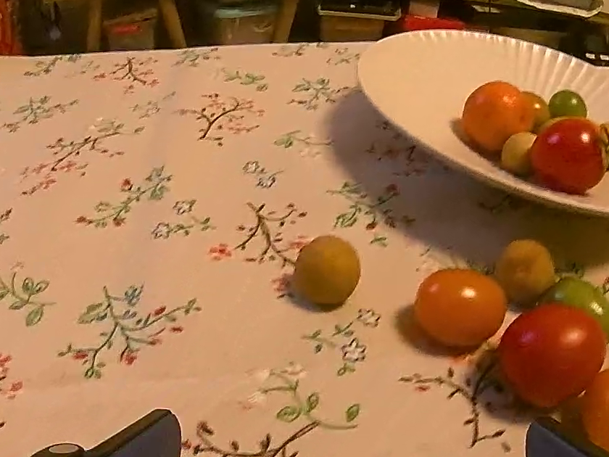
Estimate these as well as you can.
[request] Is pulling the small beige round fruit @ <327, 270> to the right in the photo a way to move it away from the green fruit @ <573, 290>?
[reply] no
[request] If you crop this photo from the bottom edge upward, is the red tomato @ <552, 349> the last of the two to be cut away, compared with the small beige round fruit @ <327, 270>?
[reply] no
[request] If this photo is mirrored horizontally, which side of the small beige round fruit @ <327, 270> will the red tomato @ <552, 349> be on, left or right?
[reply] left
